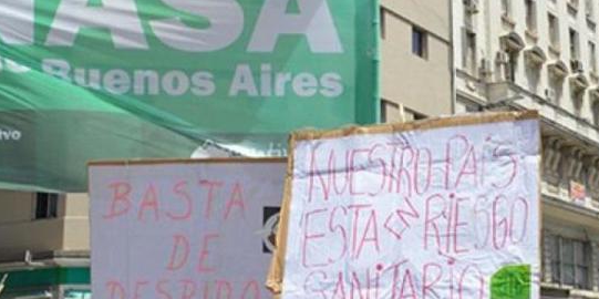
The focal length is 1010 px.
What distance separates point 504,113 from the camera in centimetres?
367

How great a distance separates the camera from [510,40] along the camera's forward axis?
3722 centimetres

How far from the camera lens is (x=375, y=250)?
3693 mm

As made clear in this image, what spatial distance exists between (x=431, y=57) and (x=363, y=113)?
29.0m

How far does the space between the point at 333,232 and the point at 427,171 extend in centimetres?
41

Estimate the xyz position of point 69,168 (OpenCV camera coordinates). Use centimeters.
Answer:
(-97, 8, 428)

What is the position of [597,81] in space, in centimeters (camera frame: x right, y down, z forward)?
(1308, -298, 4473)

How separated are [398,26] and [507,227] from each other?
28.4 m

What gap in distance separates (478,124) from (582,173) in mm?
39115

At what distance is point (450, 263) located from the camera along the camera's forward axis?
3.60 meters

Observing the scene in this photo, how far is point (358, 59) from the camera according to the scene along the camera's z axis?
463cm

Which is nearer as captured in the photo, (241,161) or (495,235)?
(495,235)

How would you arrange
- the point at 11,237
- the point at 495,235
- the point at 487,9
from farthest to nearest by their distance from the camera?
the point at 487,9 > the point at 11,237 > the point at 495,235

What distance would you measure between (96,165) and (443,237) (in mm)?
1542

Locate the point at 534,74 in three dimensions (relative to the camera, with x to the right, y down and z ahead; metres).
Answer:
(9.06, -2.88, 39.34)

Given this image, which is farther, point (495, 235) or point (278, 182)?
point (278, 182)

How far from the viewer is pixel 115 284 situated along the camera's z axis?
4.30m

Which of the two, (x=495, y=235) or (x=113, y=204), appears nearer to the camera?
(x=495, y=235)

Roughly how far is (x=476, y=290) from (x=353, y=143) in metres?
0.74

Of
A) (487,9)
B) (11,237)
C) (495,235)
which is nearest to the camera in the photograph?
(495,235)

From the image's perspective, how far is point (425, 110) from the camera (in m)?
32.4

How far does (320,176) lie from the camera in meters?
3.85

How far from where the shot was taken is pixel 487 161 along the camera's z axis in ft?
12.1
